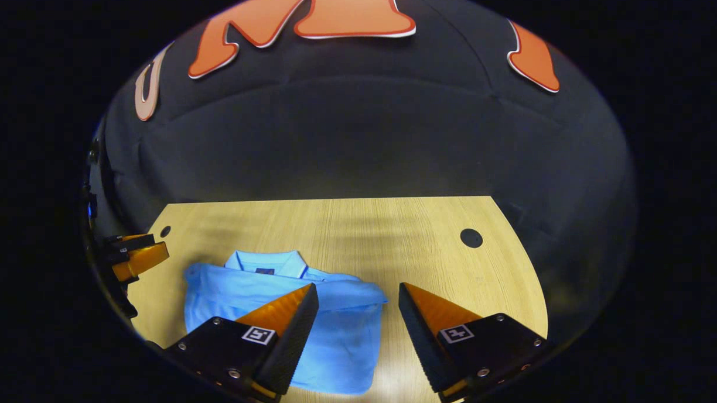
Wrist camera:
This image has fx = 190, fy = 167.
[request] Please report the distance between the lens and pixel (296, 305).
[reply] 0.105 meters.
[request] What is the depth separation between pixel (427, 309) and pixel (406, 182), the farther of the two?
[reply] 0.284 meters.
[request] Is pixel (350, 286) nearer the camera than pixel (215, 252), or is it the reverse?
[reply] Pixel (350, 286).
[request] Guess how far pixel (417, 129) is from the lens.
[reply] 0.272 meters.
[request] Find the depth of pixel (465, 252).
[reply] 0.294 meters.
